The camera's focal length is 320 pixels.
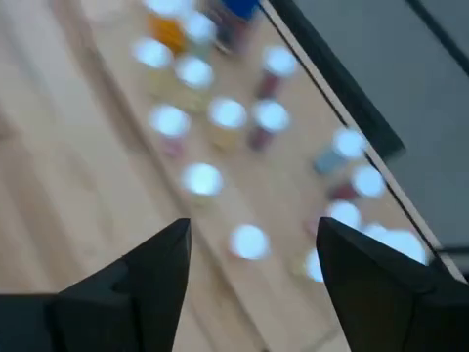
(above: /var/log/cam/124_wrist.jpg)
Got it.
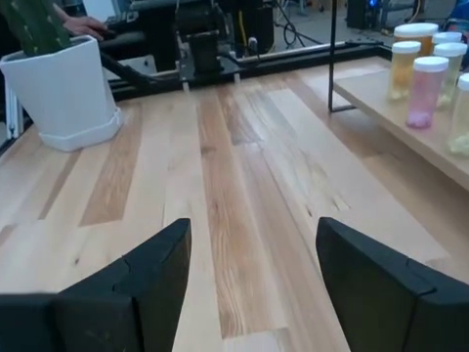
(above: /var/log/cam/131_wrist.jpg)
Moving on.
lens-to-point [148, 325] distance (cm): 6.5
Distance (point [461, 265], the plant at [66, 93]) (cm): 48.1
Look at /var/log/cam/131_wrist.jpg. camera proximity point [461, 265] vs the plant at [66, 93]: point [461, 265]
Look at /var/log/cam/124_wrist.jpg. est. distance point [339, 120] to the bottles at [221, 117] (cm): 17.2
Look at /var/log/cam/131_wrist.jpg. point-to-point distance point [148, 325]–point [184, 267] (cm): 2.8
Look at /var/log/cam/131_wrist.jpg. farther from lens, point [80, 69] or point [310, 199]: point [80, 69]
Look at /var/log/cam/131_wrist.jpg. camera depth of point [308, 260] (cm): 24.9
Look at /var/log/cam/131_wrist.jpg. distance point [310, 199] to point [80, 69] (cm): 35.5
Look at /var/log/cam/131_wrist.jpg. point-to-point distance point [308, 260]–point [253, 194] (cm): 10.3
